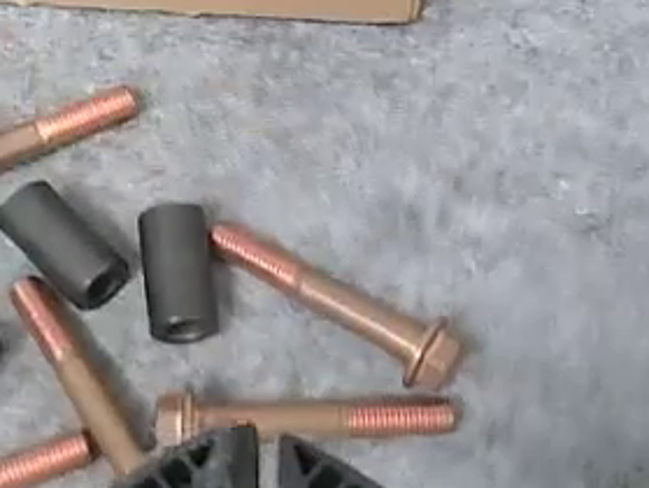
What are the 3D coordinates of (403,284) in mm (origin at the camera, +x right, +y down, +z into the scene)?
(21, 11, 282)

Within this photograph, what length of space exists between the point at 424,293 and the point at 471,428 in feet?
0.124

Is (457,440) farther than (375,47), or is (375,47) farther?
(375,47)

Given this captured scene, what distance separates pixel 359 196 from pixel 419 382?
0.058 meters

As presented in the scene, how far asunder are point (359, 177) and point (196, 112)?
5.1cm

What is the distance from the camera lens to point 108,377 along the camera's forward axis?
0.269 m

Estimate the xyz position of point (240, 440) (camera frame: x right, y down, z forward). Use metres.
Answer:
(-0.010, 0.024, 0.127)

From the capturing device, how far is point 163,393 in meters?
0.267

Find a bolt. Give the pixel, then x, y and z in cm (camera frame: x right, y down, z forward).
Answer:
(301, 414), at (-0.6, 4.2, 25.7)

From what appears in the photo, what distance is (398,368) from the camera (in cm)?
27.2

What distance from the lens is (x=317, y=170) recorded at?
29.6 cm

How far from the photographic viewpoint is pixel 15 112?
0.300 metres

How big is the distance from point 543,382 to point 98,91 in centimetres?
14.8

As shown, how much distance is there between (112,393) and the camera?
264mm

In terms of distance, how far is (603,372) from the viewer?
274 mm

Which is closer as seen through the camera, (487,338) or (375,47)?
(487,338)

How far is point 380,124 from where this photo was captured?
30.2 cm

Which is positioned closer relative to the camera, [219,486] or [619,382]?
[219,486]
